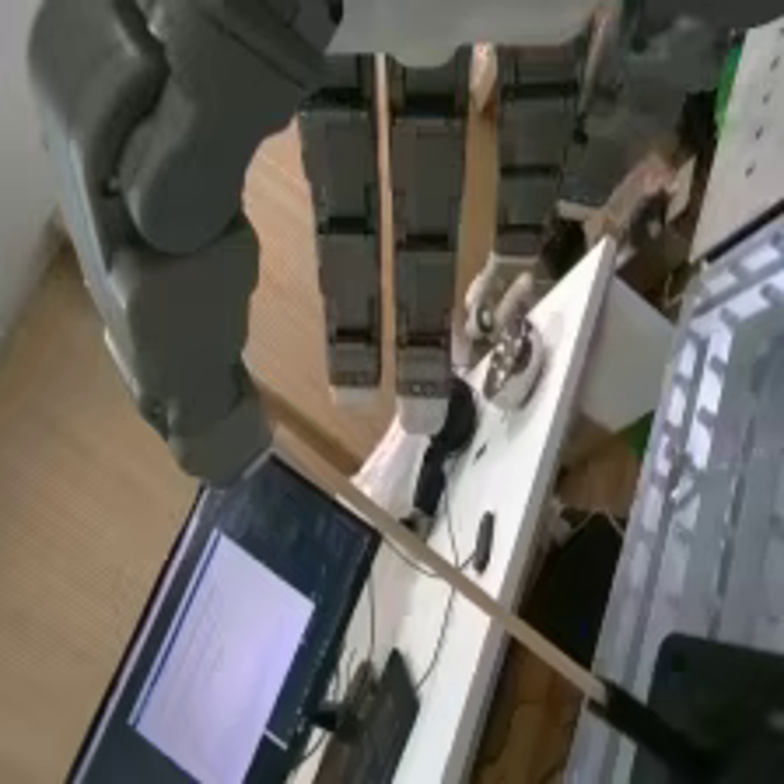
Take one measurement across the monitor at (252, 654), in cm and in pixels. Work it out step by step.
Actual span ≈ 33.8 cm
Edge pixels: (147, 605), (328, 689)
Apparent span = sqrt((328 - 147)^2 + (689 - 605)^2) = 200 px
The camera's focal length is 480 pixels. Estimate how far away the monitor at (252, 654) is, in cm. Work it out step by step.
Distance = focal length * actual span / apparent span = 480 * 33.8 / 200 = 81.1 cm
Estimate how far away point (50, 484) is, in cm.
234.6
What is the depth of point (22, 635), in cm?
220.2
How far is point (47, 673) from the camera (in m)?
2.195
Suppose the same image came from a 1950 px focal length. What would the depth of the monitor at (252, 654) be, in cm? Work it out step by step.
Distance = focal length * actual span / apparent span = 1950 * 33.8 / 200 = 329.6 cm
